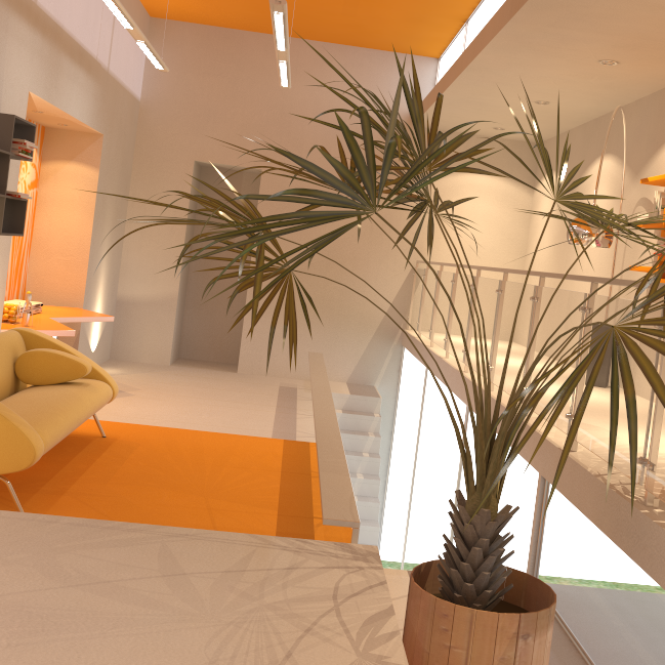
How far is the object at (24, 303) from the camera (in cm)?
841.6
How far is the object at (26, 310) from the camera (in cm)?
741.6
